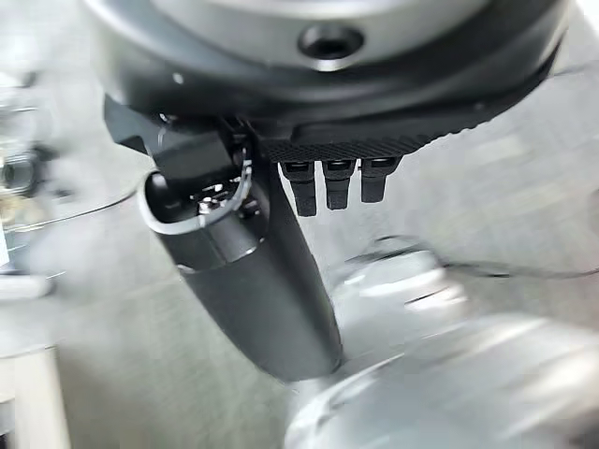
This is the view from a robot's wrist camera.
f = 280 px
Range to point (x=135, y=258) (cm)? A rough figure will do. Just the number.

78

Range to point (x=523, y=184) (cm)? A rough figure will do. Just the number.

62

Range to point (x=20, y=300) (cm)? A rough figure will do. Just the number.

84

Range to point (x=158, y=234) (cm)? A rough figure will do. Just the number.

6

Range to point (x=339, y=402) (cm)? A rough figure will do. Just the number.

20

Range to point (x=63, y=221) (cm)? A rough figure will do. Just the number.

84

